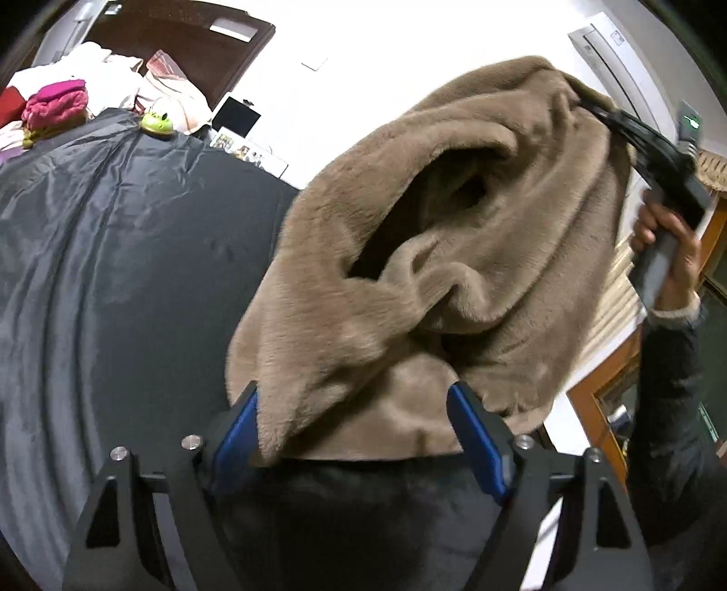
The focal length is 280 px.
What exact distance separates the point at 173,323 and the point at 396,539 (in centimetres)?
23.6

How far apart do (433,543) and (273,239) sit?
0.392m

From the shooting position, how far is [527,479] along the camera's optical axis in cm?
5.3

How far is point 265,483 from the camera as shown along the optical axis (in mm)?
143

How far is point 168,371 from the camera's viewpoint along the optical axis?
15.0 centimetres

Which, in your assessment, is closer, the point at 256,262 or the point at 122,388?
the point at 122,388

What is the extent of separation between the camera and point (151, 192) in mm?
241

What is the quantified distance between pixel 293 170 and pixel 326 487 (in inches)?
45.90

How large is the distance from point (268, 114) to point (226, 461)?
126.1cm

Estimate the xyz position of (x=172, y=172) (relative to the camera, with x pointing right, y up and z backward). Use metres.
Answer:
(-0.261, 0.193, -0.294)

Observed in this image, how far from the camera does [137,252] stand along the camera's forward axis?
0.609 feet

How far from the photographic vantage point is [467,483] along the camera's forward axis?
10.12 inches

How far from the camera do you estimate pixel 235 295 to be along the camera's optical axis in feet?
0.797

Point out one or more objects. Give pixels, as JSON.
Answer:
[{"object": "dark sheet", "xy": [114, 273]}, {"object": "brown fleece garment", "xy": [445, 255]}]

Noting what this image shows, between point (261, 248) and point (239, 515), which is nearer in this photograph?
point (239, 515)

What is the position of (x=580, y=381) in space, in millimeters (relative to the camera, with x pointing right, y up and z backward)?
(1149, -364, -1092)

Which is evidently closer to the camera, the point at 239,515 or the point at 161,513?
the point at 161,513

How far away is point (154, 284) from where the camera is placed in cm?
18.2
